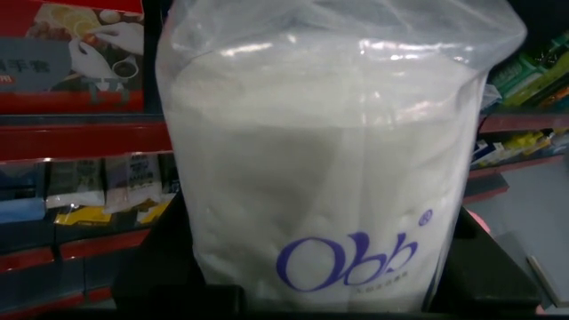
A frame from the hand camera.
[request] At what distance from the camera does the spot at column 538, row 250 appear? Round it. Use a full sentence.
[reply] The distance from the camera to the spot at column 538, row 250 comes out to 2.0 m.
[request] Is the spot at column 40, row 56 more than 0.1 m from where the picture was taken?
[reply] yes
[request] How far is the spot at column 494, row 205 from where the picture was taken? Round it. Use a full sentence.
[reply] The distance from the camera to the spot at column 494, row 205 comes out to 2.0 m.
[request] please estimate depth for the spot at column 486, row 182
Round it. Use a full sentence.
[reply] The range from the camera to the spot at column 486, row 182 is 1.8 m.
